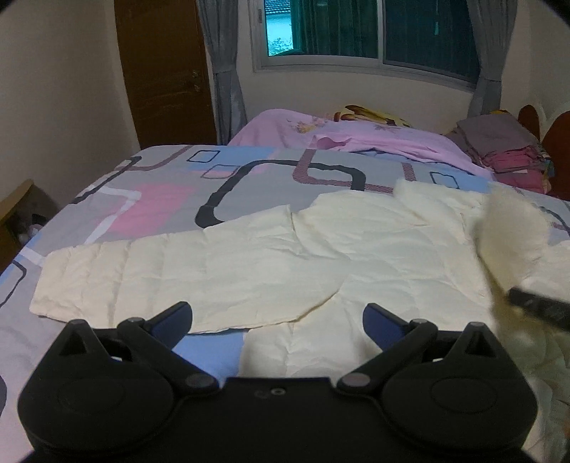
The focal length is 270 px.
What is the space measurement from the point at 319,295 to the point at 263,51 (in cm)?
186.8

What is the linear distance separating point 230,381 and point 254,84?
1.971 metres

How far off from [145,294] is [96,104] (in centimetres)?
225.8

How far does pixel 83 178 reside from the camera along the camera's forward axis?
5.487ft

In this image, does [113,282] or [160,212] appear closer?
[113,282]

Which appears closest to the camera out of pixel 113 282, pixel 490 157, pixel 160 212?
pixel 113 282

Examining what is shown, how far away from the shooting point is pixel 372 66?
4.658 feet

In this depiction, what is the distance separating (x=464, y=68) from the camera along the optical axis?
122.6 centimetres

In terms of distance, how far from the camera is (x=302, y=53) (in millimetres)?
1500

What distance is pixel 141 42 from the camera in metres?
1.454

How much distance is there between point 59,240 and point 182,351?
0.365 meters

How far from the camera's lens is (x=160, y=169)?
1.845 ft

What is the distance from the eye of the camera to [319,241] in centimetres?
33.6

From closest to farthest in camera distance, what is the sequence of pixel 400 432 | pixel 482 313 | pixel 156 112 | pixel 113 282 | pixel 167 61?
pixel 400 432
pixel 482 313
pixel 113 282
pixel 167 61
pixel 156 112

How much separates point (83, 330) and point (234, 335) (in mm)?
194

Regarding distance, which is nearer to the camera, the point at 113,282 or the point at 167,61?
the point at 113,282

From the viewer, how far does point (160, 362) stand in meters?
0.066

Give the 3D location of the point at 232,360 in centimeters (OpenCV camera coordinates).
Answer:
(-4.5, 11.3, 23.2)

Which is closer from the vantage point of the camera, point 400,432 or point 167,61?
point 400,432

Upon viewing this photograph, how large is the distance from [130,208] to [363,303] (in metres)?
0.429

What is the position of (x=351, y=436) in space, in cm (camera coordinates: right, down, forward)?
(1.4, 3.9, 4.2)

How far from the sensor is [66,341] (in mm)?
66

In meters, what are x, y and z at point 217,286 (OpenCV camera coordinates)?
(-0.071, 0.050, 0.289)
